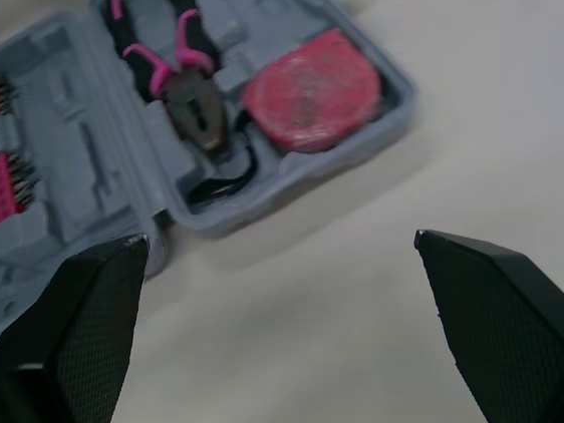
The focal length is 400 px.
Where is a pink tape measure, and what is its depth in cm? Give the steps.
Location: (313, 92)
Endpoints: (264, 132), (366, 58)
Size in the image = √((366 − 264)² + (132 − 58)²) = 126 px
Physical size ≈ 5.8 cm
Distance = focal length × physical size / size in the image = 400 × 5.8 / 126 = 18.4 cm
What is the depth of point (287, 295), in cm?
17.7
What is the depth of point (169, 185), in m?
0.182
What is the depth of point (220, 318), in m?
0.180
